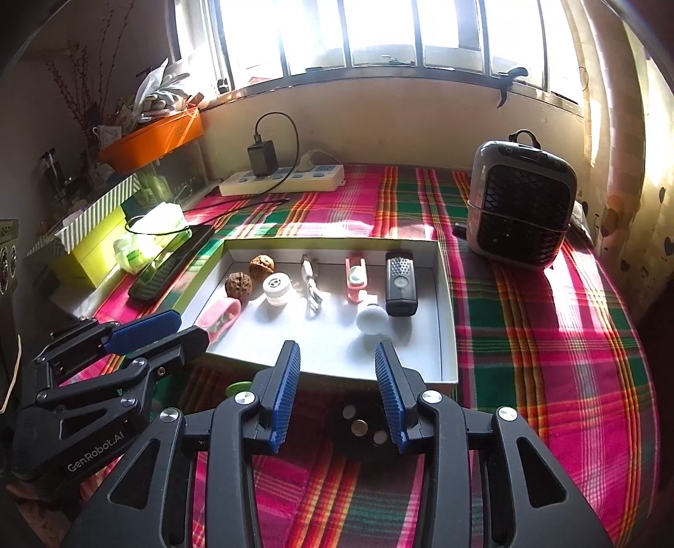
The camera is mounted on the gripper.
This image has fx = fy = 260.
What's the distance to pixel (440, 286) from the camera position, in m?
~0.219 m
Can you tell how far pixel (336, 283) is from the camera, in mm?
~262 mm
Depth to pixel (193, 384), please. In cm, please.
~19.5 cm
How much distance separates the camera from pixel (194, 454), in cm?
~6.2 cm
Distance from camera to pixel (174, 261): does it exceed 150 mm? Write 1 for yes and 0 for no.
1
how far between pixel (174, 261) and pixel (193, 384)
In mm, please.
~215 mm
